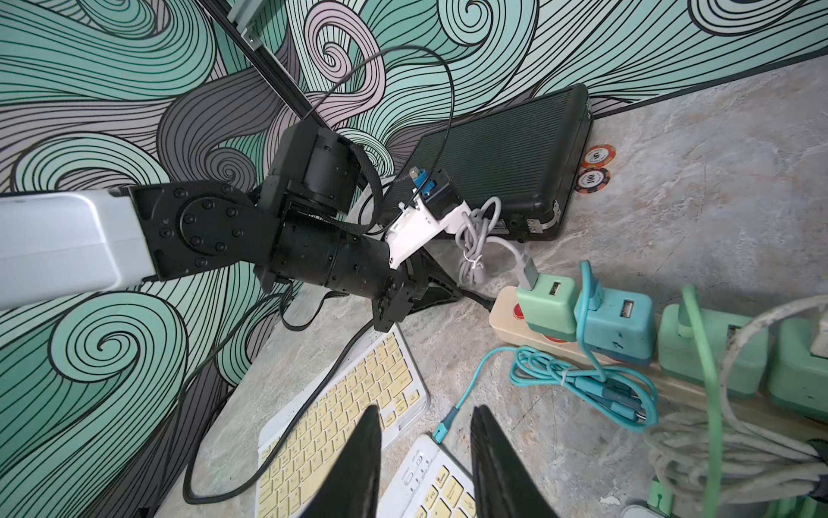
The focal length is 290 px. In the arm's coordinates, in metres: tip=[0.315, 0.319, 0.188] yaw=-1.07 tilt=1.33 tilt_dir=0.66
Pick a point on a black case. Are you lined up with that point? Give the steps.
Black case: pixel (513, 153)
Where the gripper would land if it went straight down: (566, 513)
Offset right in the picture: about 0.063 m, ignoring height (the point only appears left of the landing spot because of the viewpoint)
Offset up in the picture: about 0.322 m
Picture right, in the arm's axes = (cos(yaw), sin(yaw)) = (cos(-1.07), sin(-1.07)) = (0.480, -0.877)
Picture up, in the arm's axes = (-sin(yaw), cos(yaw)) = (0.877, 0.480)
Move = offset right * picture right + offset up * picture up = 0.063 * (0.480, -0.877) + 0.322 * (0.877, 0.480) = (0.313, 0.099) m
New position = tip + move = (0.315, 0.319) + (0.313, 0.099) = (0.628, 0.418) m
Distance to move = sqrt(0.313^2 + 0.099^2) = 0.328 m
Lined up (within 0.02 m)? 0.328 >= 0.02, so no
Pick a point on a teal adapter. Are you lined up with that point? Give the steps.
Teal adapter: pixel (619, 331)
Where the gripper would land if it went straight down: (566, 513)
Offset right in the picture: about 0.075 m
Offset up in the picture: about 0.068 m
Picture right, in the arm's axes = (cos(yaw), sin(yaw)) = (cos(-1.07), sin(-1.07)) = (0.480, -0.877)
Picture up, in the arm's axes = (-sin(yaw), cos(yaw)) = (0.877, 0.480)
Move = offset right * picture right + offset up * picture up = 0.075 * (0.480, -0.877) + 0.068 * (0.877, 0.480) = (0.096, -0.033) m
New position = tip + move = (0.315, 0.319) + (0.096, -0.033) = (0.411, 0.286) m
Distance to move = sqrt(0.096^2 + (-0.033)^2) = 0.102 m
Lined up (within 0.02 m)? 0.102 >= 0.02, so no
